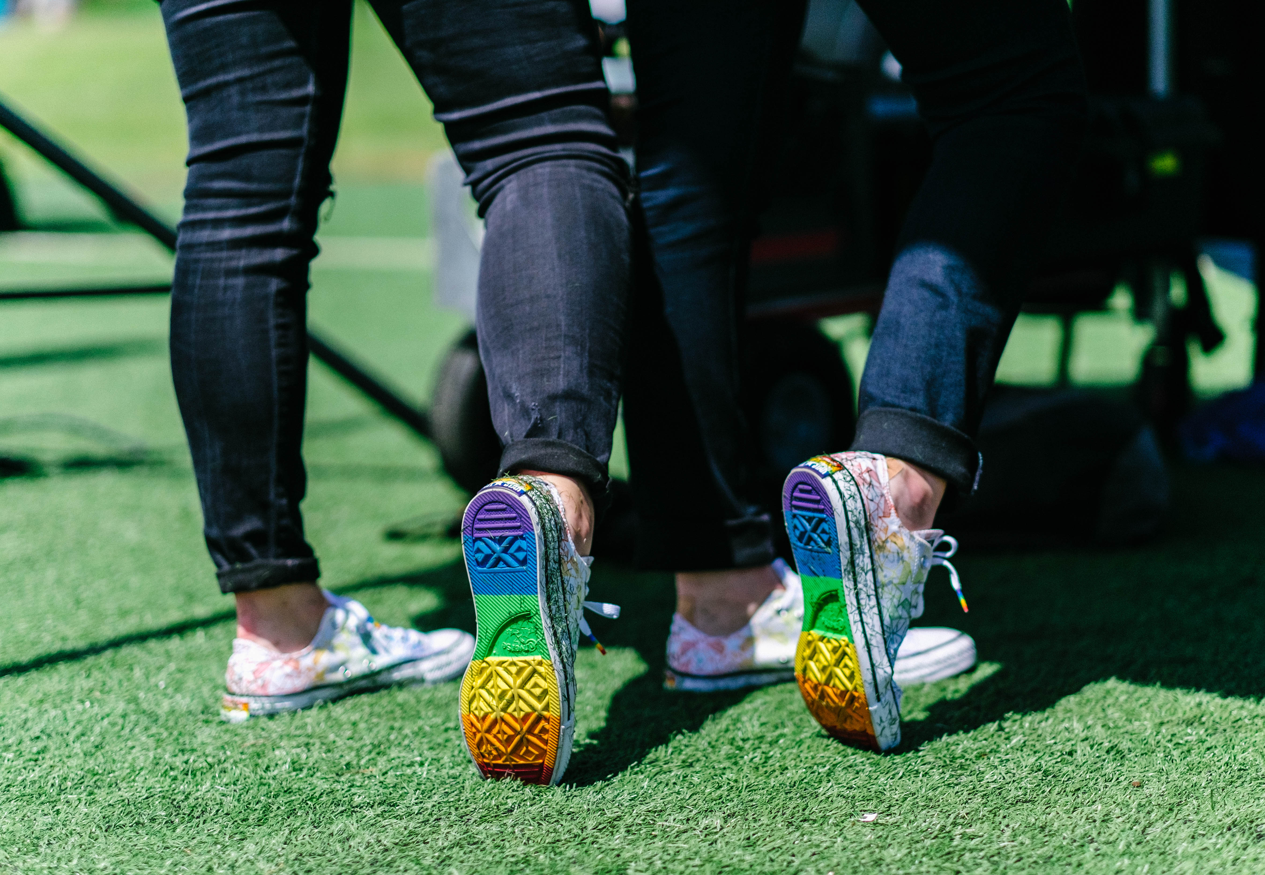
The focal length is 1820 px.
How far is the rolled pant cuff at pixel 921,445 from me, looking through this camera in m?
1.47 m.
Edge to edge, how wide is the white sneaker at pixel 339,662 in m?
0.10 m.
How much length does the paint splattered canvas shoe at pixel 524,630 have in m?
0.24 m.
